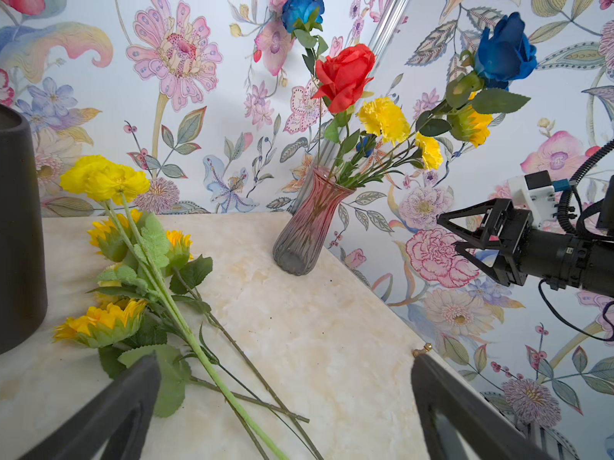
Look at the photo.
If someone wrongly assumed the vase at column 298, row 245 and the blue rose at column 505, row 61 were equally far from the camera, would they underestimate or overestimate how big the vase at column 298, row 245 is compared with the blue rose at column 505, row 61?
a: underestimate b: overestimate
a
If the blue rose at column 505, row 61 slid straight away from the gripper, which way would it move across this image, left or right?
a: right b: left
a
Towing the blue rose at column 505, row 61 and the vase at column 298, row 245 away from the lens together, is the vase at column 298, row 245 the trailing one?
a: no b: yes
a
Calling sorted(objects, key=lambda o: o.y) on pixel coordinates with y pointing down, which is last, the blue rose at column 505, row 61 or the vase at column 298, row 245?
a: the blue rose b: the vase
b
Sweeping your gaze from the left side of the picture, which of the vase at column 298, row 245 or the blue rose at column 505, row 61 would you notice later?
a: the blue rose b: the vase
a
